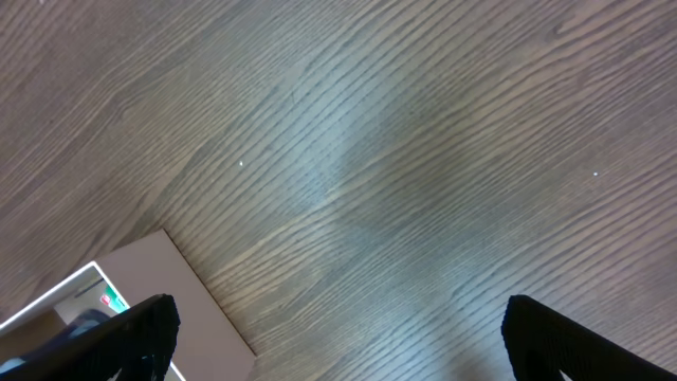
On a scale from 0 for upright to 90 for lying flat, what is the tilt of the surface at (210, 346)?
0 deg

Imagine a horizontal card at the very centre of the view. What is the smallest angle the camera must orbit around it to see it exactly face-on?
11 deg

